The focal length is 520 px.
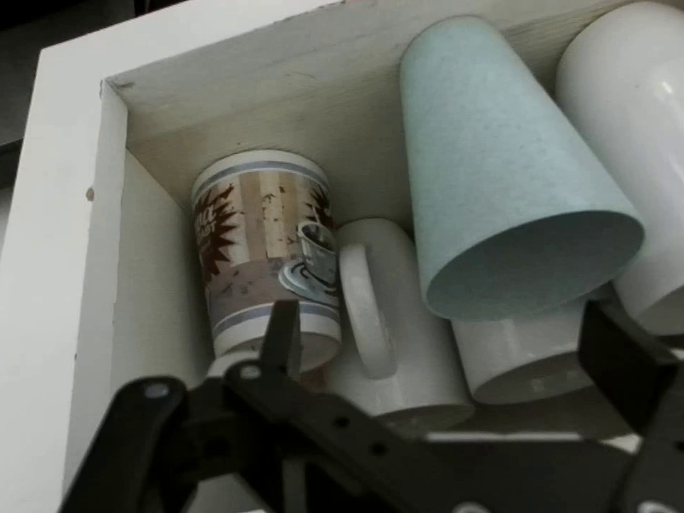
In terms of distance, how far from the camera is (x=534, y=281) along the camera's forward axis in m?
0.220

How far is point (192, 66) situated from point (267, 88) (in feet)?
0.126

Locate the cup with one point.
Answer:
[503,156]

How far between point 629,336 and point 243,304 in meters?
0.177

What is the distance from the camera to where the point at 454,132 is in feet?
0.697

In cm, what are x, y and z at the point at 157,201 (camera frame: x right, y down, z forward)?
(-10.7, -3.2, 30.5)

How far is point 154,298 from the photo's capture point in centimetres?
25.8

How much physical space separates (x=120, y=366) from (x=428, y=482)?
170mm

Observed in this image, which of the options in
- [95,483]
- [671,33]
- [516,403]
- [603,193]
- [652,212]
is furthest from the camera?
[516,403]

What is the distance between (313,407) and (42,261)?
0.158 metres

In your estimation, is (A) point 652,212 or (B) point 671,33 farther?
(B) point 671,33

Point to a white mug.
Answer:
[404,320]

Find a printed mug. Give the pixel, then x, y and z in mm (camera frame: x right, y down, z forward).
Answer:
[267,249], at (-39, -3, 271)

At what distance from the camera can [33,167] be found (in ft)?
0.754

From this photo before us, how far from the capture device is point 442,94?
0.226 metres

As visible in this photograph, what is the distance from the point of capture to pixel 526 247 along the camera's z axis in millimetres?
211

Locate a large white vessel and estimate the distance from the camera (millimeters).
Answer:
(681, 142), 209 millimeters

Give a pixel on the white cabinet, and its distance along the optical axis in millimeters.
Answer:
(61, 178), 223 millimeters

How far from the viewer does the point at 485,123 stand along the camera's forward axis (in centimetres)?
20.8

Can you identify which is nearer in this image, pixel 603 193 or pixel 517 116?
pixel 603 193

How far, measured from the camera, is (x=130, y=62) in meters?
0.249

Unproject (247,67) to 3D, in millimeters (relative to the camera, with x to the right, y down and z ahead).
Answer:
(-46, -92, 256)
